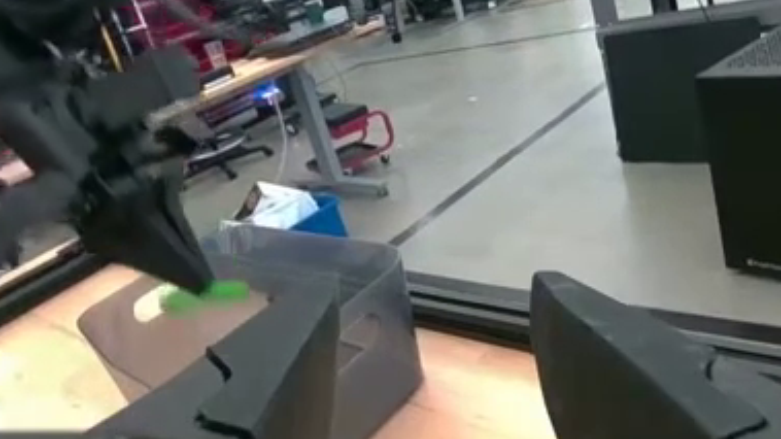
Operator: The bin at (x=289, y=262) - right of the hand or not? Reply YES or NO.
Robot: NO
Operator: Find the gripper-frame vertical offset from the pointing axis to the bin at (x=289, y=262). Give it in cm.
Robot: down by 16.0 cm
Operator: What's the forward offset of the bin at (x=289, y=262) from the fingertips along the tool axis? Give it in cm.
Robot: about 32.3 cm
